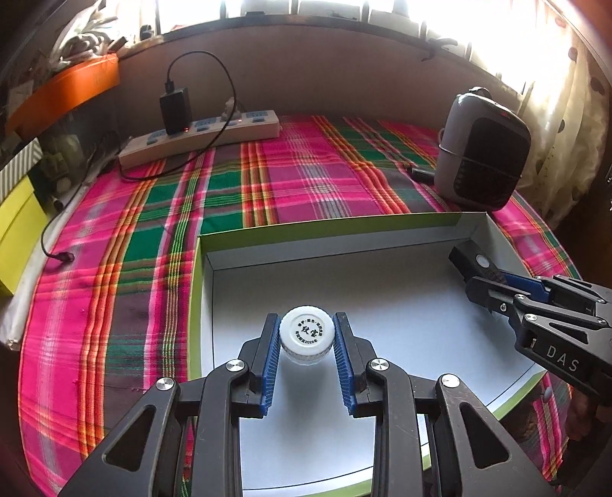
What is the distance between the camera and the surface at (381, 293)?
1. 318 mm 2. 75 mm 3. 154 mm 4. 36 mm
3. 154 mm
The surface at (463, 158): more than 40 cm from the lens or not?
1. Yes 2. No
2. No
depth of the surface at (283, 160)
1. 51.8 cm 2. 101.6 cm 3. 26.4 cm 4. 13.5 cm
3. 26.4 cm
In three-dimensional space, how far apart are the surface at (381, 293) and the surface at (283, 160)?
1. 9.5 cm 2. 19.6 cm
2. 19.6 cm
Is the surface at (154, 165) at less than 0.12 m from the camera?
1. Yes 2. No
2. No
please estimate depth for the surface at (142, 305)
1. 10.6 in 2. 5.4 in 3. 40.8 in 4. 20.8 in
2. 5.4 in
